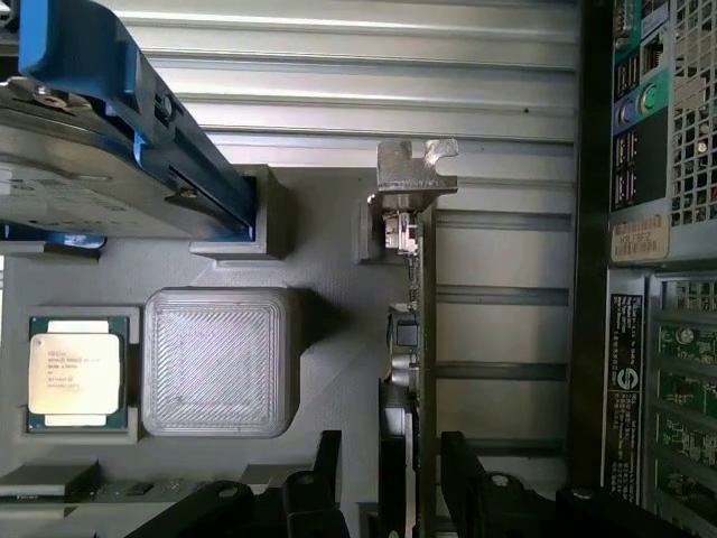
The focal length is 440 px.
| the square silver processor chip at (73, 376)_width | 4 centimeters |
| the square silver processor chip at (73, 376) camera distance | 20 centimeters |
